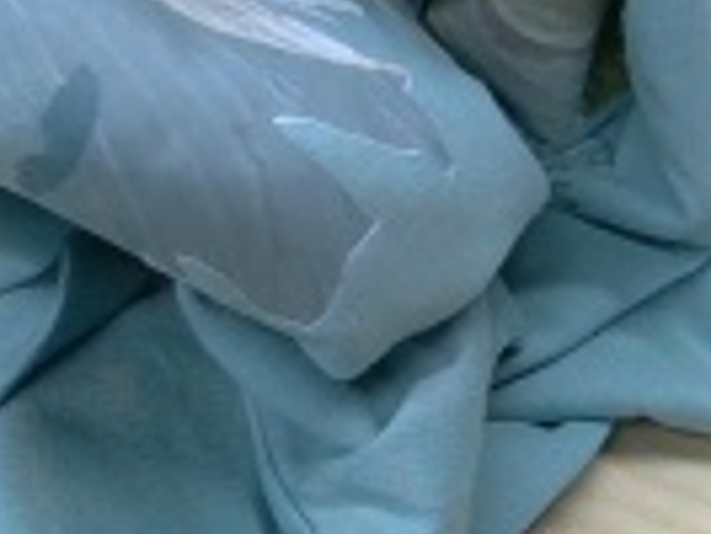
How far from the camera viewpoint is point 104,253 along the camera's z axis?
199mm

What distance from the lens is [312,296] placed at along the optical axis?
0.503 ft

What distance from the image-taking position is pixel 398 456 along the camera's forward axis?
0.169 m

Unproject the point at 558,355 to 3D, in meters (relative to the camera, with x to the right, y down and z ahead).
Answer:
(0.037, 0.016, 0.224)

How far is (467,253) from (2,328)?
75 mm

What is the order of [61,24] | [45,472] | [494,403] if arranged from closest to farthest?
1. [61,24]
2. [45,472]
3. [494,403]

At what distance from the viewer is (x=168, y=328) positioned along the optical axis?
19.9 cm

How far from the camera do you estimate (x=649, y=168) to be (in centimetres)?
22.4

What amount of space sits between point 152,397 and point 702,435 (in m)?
0.105

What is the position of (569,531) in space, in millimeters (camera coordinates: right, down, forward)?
(37, 46, 216)

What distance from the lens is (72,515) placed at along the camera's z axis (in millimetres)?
154

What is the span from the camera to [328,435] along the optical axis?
0.173 m

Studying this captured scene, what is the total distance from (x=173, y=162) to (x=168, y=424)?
0.059m

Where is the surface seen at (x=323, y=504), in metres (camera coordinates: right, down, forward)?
(-0.005, 0.033, 0.170)

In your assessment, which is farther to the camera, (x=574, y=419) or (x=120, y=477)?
(x=574, y=419)

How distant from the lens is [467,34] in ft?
0.766

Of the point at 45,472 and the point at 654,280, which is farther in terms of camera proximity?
the point at 654,280

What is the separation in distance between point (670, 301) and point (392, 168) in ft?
0.304

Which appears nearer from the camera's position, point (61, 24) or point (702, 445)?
point (61, 24)

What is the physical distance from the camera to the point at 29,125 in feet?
0.410

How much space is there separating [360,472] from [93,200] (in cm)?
6.0

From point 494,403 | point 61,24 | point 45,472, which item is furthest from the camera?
point 494,403

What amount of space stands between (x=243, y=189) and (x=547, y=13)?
0.095 m
